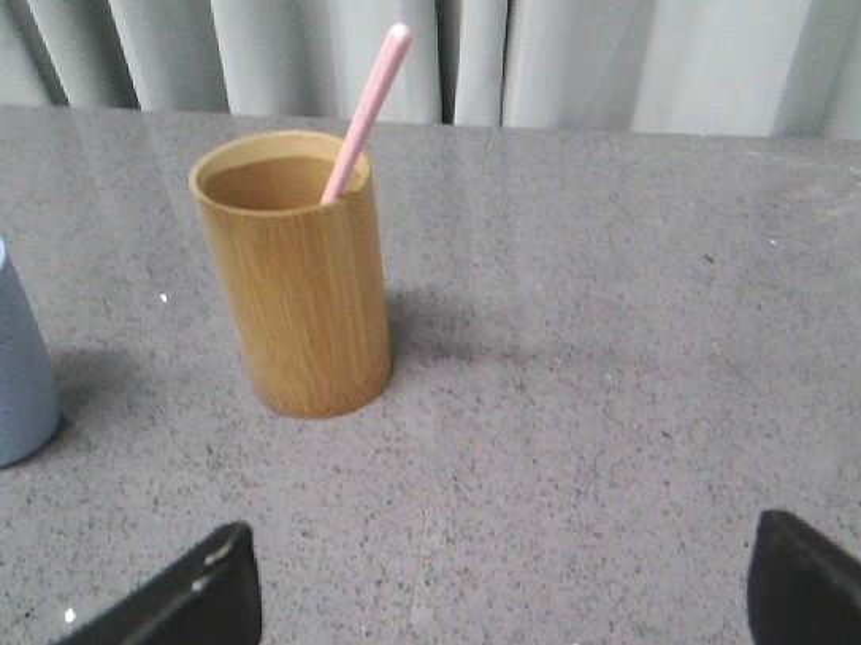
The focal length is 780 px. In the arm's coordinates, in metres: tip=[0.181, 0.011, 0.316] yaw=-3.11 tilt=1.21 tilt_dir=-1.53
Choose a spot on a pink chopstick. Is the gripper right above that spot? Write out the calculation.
Pink chopstick: pixel (400, 38)
Going straight down, the gripper lands: below the image
Gap right in the image ≈ -0.037 m
Gap up in the image ≈ 0.218 m
Image right, in the arm's axes = (cos(yaw), sin(yaw)) = (cos(-3.11), sin(-3.11)) = (-1.000, -0.032)
Image up, in the arm's axes = (-sin(yaw), cos(yaw)) = (0.032, -1.000)
Move = gap right × image right + gap up × image up = -0.037 × (-1.000, -0.032) + 0.218 × (0.032, -1.000) = (0.044, -0.217) m
Target = tip + move = (0.181, 0.011) + (0.044, -0.217) = (0.225, -0.206) m
Length of the move = √(0.044² + (-0.217)²) = 0.221 m
Lined up (within 0.02 m)? 0.221 ≥ 0.02, so no
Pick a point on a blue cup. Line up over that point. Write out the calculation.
Blue cup: pixel (29, 408)
Going straight down, the gripper lands: below the image
Gap right in the image ≈ -0.243 m
Gap up in the image ≈ 0.212 m
Image right, in the arm's axes = (cos(yaw), sin(yaw)) = (cos(-3.11), sin(-3.11)) = (-1.000, -0.032)
Image up, in the arm's axes = (-sin(yaw), cos(yaw)) = (0.032, -1.000)
Move = gap right × image right + gap up × image up = -0.243 × (-1.000, -0.032) + 0.212 × (0.032, -1.000) = (0.250, -0.204) m
Target = tip + move = (0.181, 0.011) + (0.250, -0.204) = (0.431, -0.193) m
Length of the move = √(0.250² + (-0.204)²) = 0.323 m
Lined up before moving (within 0.02 m)? 0.323 ≥ 0.02, so no
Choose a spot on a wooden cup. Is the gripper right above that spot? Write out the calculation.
Wooden cup: pixel (297, 260)
Going straight down, the gripper lands: below the image
Gap right in the image ≈ -0.099 m
Gap up in the image ≈ 0.228 m
Image right, in the arm's axes = (cos(yaw), sin(yaw)) = (cos(-3.11), sin(-3.11)) = (-1.000, -0.032)
Image up, in the arm's axes = (-sin(yaw), cos(yaw)) = (0.032, -1.000)
Move = gap right × image right + gap up × image up = -0.099 × (-1.000, -0.032) + 0.228 × (0.032, -1.000) = (0.106, -0.225) m
Target = tip + move = (0.181, 0.011) + (0.106, -0.225) = (0.287, -0.214) m
Length of the move = √(0.106² + (-0.225)²) = 0.249 m
Lined up (within 0.02 m)? 0.249 ≥ 0.02, so no
